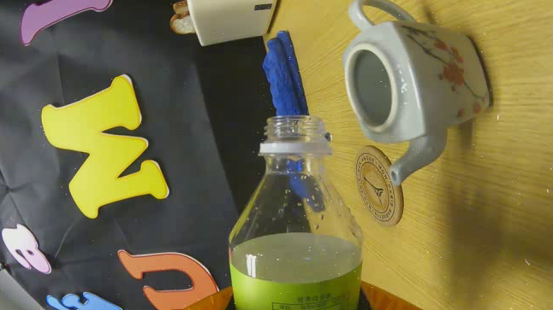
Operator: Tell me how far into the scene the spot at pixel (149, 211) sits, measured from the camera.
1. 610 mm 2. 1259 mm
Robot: 1
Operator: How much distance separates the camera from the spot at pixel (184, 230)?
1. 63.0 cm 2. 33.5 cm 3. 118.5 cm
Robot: 1
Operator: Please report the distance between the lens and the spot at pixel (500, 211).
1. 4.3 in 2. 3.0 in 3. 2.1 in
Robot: 1
